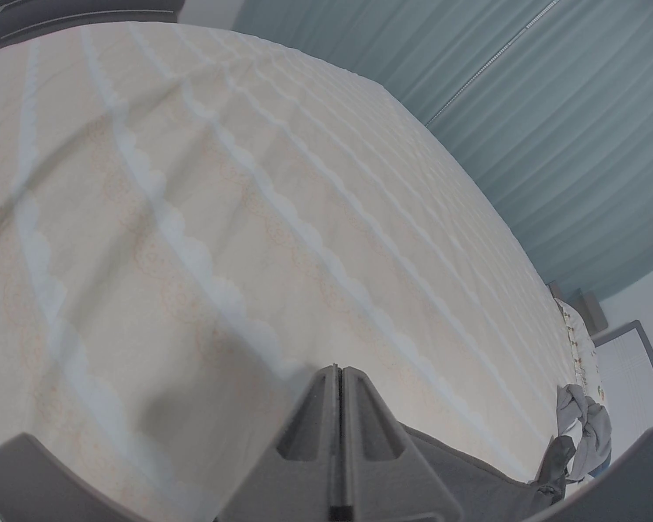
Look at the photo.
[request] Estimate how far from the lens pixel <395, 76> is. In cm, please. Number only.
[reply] 101.0
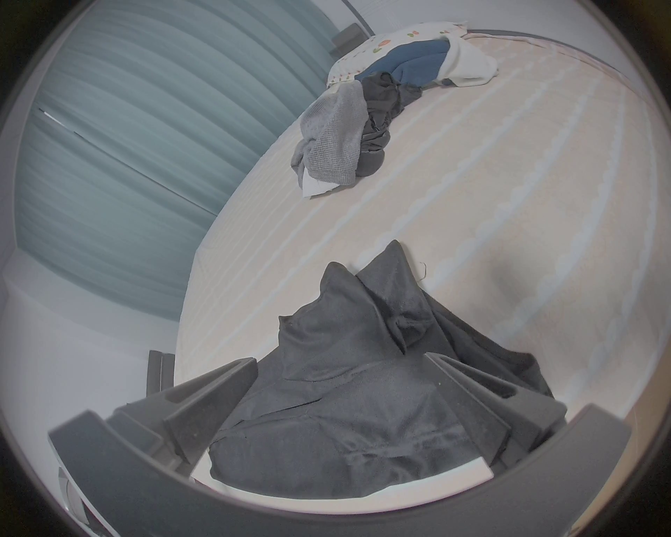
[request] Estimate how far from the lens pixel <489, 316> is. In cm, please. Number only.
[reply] 12.1
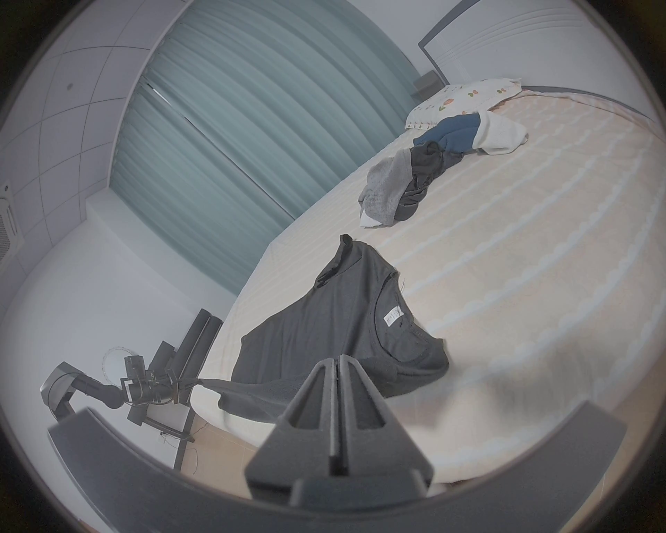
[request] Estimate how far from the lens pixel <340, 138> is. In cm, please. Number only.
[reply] 132.0
